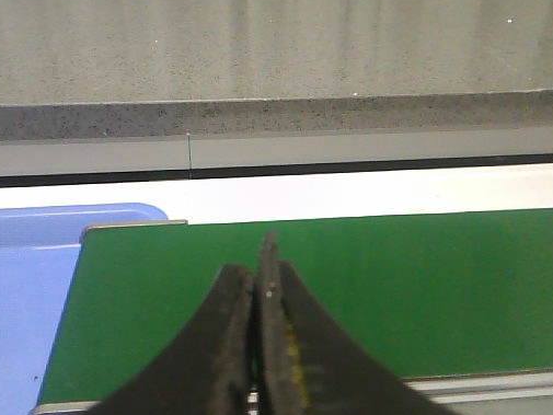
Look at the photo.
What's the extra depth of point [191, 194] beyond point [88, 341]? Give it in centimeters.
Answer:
25.9 cm
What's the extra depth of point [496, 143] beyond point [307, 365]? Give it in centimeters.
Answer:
54.3 cm
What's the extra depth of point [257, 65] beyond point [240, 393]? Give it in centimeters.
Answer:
55.5 cm
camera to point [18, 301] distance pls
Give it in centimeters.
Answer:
42.6 cm
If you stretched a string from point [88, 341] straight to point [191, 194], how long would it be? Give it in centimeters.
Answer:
27.4 cm
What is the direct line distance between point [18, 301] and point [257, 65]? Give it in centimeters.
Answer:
36.2 cm
